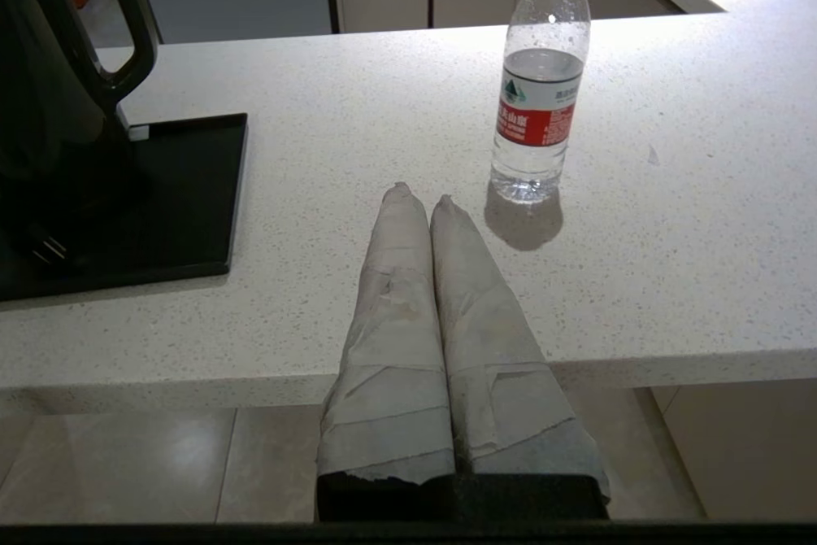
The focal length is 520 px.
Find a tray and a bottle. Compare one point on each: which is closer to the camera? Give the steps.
Tray: pixel (162, 241), depth ≈ 44.9 cm
Bottle: pixel (548, 33), depth ≈ 37.3 cm
Depths: 37.3 < 44.9
Answer: bottle
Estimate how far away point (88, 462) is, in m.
1.114
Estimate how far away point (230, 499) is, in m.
1.046
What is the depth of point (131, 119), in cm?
60.6
